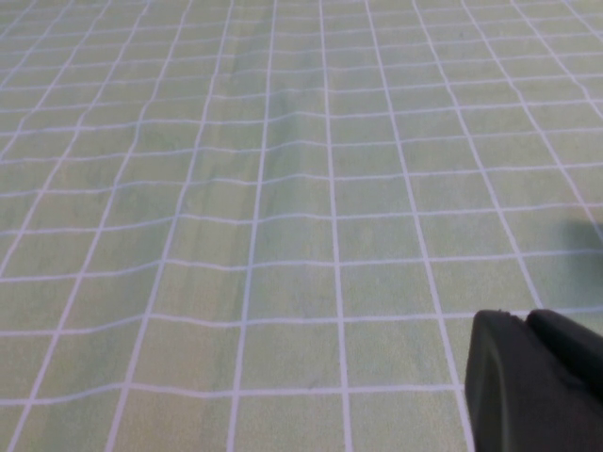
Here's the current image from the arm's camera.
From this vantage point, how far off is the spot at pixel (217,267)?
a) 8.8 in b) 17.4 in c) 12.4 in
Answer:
c
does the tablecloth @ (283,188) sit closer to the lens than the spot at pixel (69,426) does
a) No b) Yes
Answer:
a
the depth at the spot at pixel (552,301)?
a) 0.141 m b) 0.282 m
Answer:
b
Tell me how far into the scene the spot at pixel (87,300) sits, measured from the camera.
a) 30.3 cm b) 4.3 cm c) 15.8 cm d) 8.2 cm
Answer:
a
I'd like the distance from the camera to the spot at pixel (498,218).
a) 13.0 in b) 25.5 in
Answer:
a
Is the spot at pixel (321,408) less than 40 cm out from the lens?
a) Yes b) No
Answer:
a
